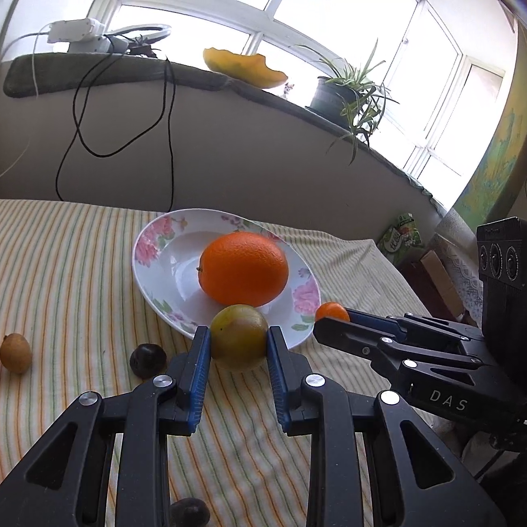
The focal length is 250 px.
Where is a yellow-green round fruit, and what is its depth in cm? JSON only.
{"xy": [239, 340], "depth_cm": 11.3}
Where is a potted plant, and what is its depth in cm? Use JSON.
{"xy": [345, 93], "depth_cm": 40.9}
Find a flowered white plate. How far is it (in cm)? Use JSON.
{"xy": [152, 259], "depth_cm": 20.5}
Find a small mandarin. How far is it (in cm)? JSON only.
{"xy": [331, 312], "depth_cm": 15.8}
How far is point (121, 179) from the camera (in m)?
0.421
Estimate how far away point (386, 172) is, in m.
0.609
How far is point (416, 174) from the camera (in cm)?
160.1
